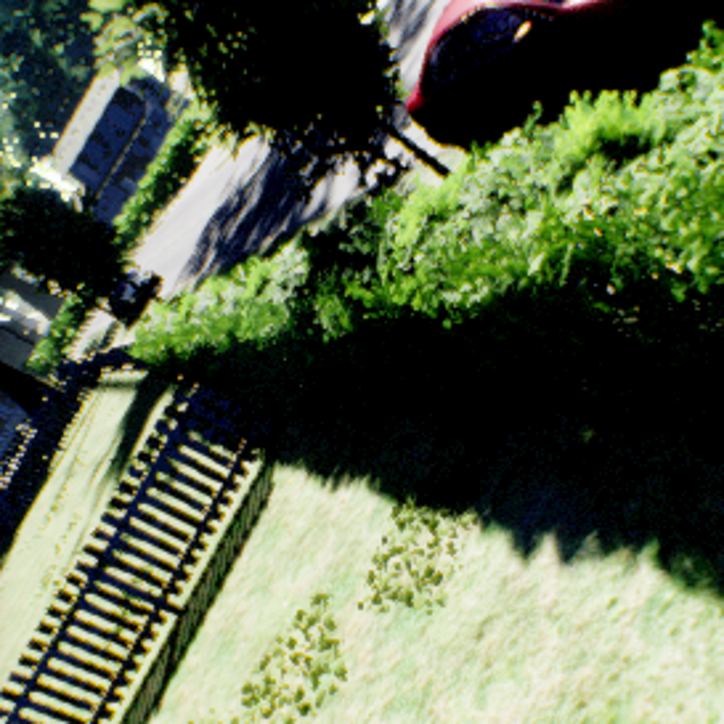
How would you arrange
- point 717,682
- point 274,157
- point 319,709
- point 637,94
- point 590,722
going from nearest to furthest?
point 717,682 → point 590,722 → point 319,709 → point 637,94 → point 274,157

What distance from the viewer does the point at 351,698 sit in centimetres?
698

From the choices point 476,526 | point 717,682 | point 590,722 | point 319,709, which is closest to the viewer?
point 717,682

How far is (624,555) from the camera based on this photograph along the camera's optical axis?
17.3ft

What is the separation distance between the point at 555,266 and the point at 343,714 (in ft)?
14.2

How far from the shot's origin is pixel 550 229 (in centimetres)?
445

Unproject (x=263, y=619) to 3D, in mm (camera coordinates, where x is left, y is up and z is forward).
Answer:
(1096, -2935, 9382)

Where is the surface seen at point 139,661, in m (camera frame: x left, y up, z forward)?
(3.15, -4.30, 11.81)

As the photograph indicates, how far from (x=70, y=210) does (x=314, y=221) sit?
11.7 metres

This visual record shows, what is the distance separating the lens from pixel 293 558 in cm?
964

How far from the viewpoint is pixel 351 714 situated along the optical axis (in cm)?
684

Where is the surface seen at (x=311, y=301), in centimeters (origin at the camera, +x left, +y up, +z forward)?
(47, 54, 816)

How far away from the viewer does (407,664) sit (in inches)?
259

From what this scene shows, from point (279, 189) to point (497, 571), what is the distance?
781 inches

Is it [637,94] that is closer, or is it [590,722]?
[590,722]

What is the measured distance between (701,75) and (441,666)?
4.31 metres

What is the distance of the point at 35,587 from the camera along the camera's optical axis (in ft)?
77.4

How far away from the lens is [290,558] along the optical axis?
9.70 m

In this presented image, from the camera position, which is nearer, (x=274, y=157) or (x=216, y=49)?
(x=216, y=49)

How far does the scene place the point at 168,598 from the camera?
1193 centimetres

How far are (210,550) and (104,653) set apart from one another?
2.02 meters

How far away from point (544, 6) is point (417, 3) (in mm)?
14286

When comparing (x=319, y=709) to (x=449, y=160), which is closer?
(x=319, y=709)
